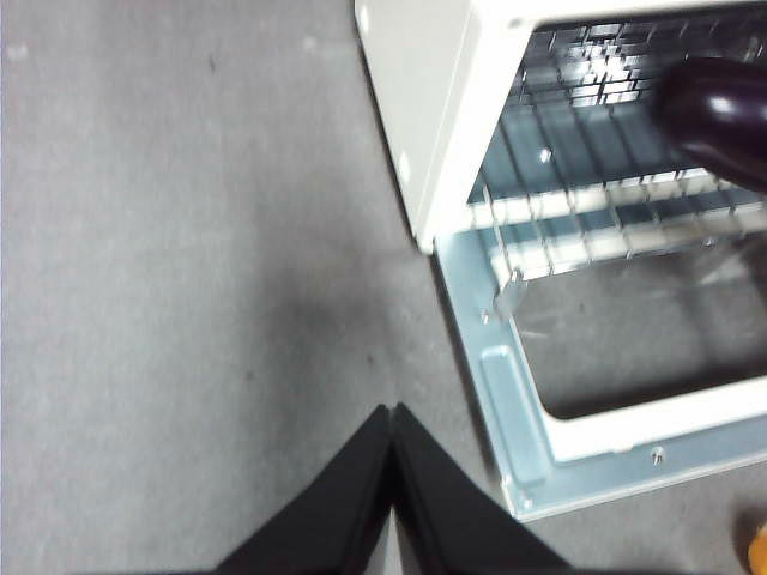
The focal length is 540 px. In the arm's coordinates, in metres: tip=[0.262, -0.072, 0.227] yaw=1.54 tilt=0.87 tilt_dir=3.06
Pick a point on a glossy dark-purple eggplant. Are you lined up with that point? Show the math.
Glossy dark-purple eggplant: at (731, 128)
Going straight down, the gripper lands at: (372, 523)
Gap right in the picture ≈ 0.180 m
Gap up in the picture ≈ 0.176 m
Picture right, in the arm's axes = (cos(yaw), sin(yaw)) = (cos(1.54), sin(1.54)) = (0.031, 1.000)
Picture up, in the arm's axes = (-sin(yaw), cos(yaw)) = (-1.000, 0.031)
Move = gap right × picture right + gap up × picture up = 0.180 × (0.031, 1.000) + 0.176 × (-1.000, 0.031) = (-0.170, 0.185) m
New position = tip + move = (0.262, -0.072) + (-0.170, 0.185) = (0.092, 0.113) m
Distance to move = √((-0.170)² + 0.185²) = 0.251 m
Lined up (within 0.02 m)? 0.251 ≥ 0.02, so no
